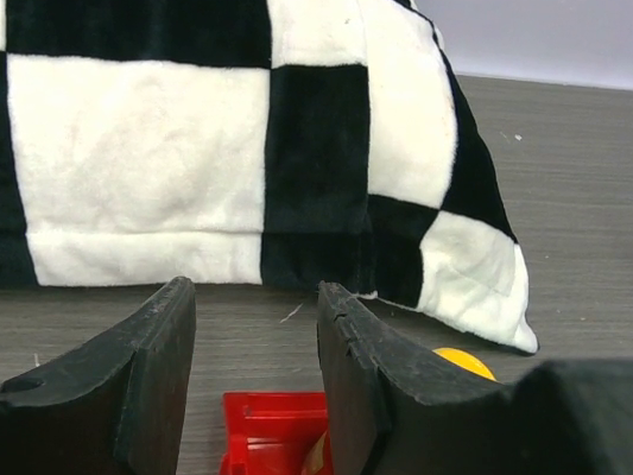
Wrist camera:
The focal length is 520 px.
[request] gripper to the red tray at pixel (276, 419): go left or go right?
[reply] Easy: right.
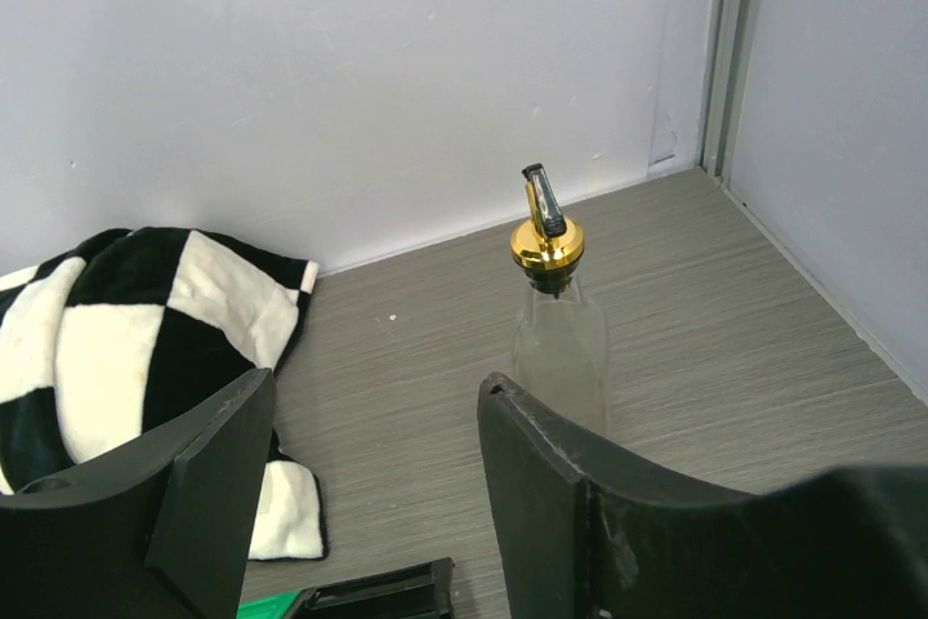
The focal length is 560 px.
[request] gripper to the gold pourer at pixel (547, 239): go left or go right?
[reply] Easy: right.
